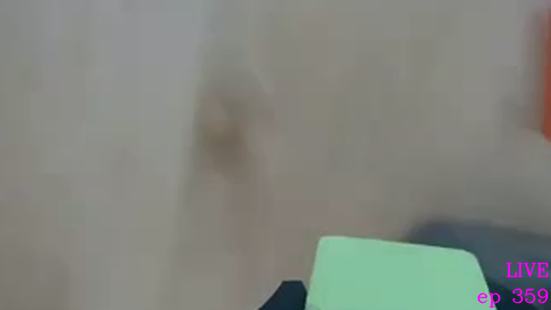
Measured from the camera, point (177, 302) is 275mm away.
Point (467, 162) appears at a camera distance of 260mm.
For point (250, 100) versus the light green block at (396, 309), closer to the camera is the light green block at (396, 309).
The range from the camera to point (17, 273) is 270mm.
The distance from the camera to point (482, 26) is 245mm.
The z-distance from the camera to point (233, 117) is 253mm.
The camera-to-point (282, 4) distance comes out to 242mm.
